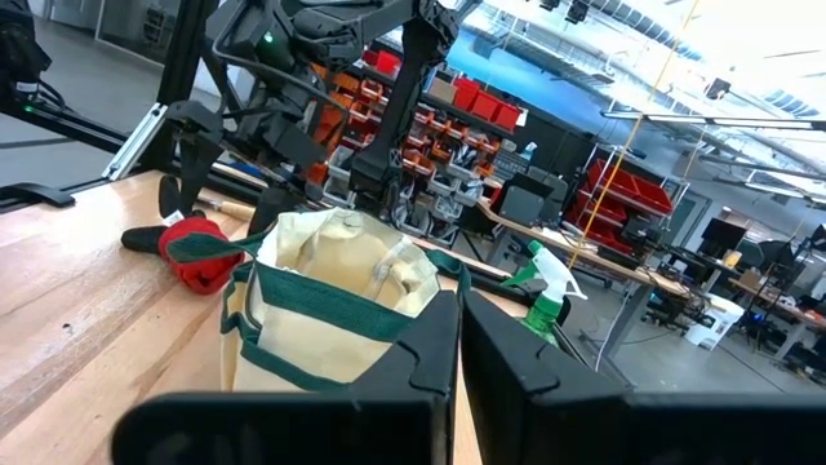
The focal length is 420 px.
Q: how far in front of the tool tip is the bag @ 285,349, along the approach
A: 104 millimeters in the pointing direction.
Q: Could you tell me how far to the left or right the green-and-white plastic spray bottle @ 546,269 is from the fingers?
A: About 144 millimeters to the right.
Q: Going by the picture from the wrist, should the gripper shift up or shift down to point at the bag @ 285,349?
A: It's down.
Q: how far left or right do the fingers have to go to be in line with the bag @ 285,349
A: Roughly 85 millimeters to the left.
Q: How far to go forward till I'm level with the green-and-white plastic spray bottle @ 546,269?
A: Close to 352 millimeters.
